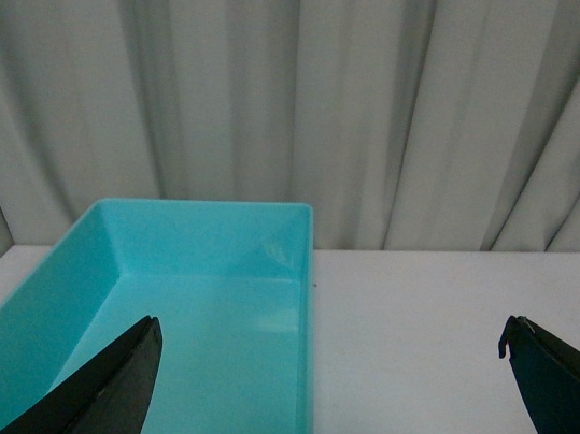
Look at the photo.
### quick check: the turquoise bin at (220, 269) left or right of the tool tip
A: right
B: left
B

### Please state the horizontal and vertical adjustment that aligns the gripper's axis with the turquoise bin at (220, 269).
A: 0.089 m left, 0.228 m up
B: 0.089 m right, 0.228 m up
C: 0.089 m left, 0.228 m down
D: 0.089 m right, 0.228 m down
C

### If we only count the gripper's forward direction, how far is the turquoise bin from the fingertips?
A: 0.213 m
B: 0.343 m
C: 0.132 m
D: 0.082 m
B

